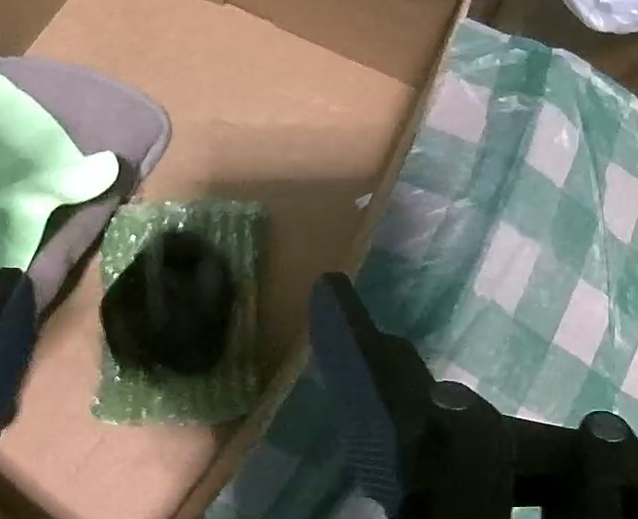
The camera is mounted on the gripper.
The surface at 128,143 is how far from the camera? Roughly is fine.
26 cm

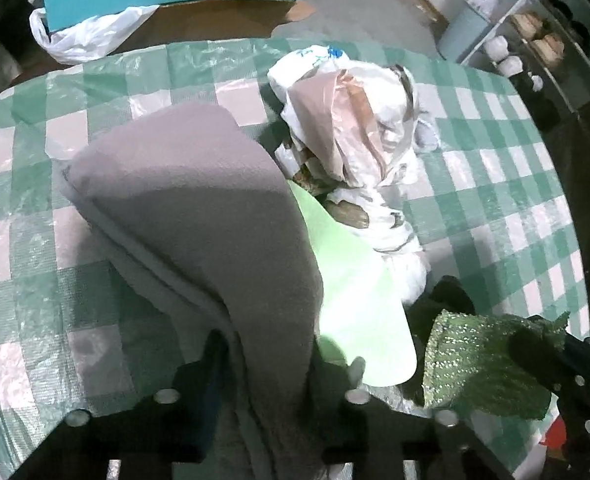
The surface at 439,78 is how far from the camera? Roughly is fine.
25 cm

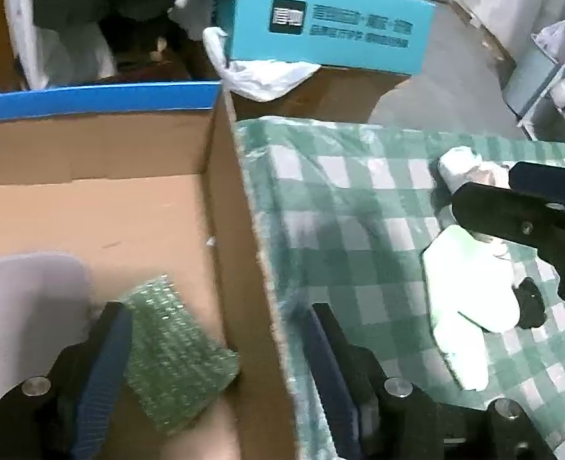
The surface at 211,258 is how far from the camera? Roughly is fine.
32 cm

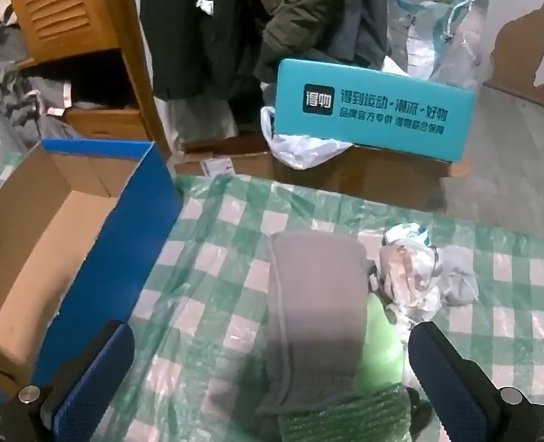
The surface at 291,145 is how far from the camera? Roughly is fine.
57 cm

